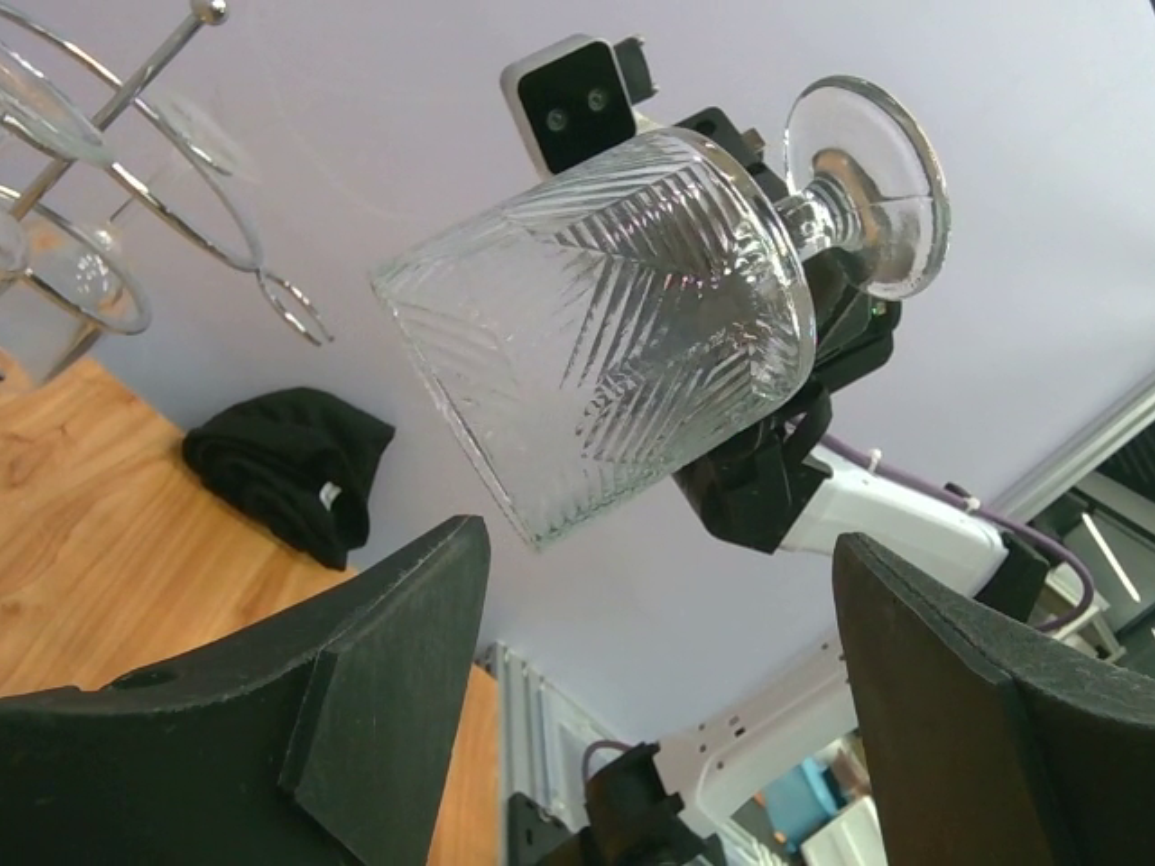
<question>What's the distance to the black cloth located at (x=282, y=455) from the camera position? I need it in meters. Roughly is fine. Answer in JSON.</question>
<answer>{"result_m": 0.64}</answer>
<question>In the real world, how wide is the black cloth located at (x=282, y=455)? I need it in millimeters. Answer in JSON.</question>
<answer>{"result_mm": 141}</answer>
